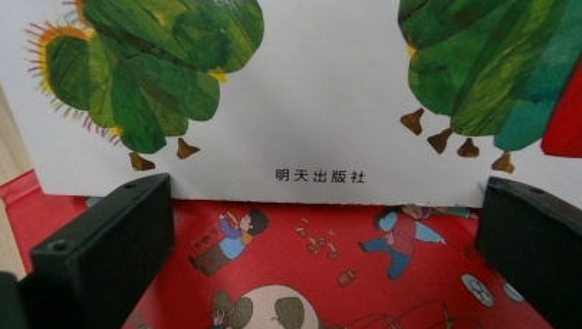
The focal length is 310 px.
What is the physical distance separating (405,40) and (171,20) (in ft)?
0.160

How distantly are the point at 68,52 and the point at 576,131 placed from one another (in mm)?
118

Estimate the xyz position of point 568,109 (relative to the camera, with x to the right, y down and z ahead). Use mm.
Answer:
(63, -12, 70)

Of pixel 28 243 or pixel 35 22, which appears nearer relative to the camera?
pixel 35 22

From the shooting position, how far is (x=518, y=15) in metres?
0.062

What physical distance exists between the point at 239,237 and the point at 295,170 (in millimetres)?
32

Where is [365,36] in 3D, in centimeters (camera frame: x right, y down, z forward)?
(1.6, -2.7, 6.4)

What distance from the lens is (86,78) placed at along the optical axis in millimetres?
71

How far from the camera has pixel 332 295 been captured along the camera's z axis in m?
0.089

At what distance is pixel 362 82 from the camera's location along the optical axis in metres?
0.069

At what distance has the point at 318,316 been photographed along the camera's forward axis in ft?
0.283

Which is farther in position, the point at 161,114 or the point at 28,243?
the point at 28,243

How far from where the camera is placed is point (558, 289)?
0.199 feet

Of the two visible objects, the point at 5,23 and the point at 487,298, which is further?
the point at 487,298

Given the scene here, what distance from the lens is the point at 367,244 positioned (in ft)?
0.312

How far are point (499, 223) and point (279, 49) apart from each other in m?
0.066

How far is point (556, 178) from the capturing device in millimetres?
78

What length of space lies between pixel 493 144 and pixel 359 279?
0.166 ft

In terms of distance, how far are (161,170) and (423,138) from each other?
66 millimetres

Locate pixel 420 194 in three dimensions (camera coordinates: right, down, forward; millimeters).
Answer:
(34, 8, 82)

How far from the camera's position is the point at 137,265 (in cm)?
6.8
